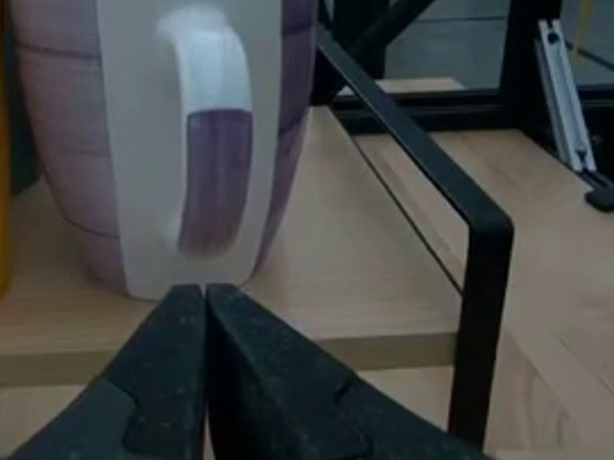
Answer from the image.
What distance separates point x=558, y=37 from the camera? Roughly is fine. Reply in plain English. It's 80 cm away.
How far is point x=318, y=338 from point x=75, y=452? Roughly is fine. Reply in plain English. Around 16 cm, point to point.
Along the viewing direction, how far away is point x=318, y=338? Roughly is fine. Reply in plain English. I'd estimate 21 cm.
